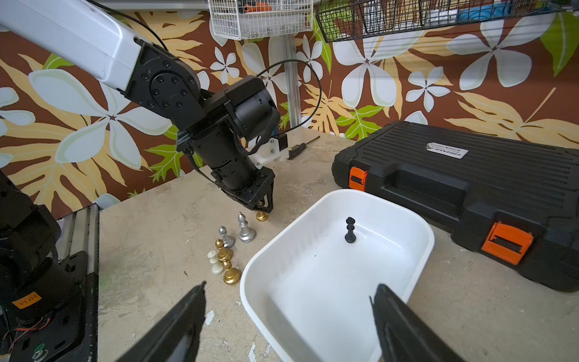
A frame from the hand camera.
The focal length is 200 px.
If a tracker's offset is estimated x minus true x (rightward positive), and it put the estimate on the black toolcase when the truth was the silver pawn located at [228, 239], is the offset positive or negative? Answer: Positive
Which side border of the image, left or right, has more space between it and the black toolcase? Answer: Left
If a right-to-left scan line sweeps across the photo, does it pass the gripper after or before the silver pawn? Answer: Before
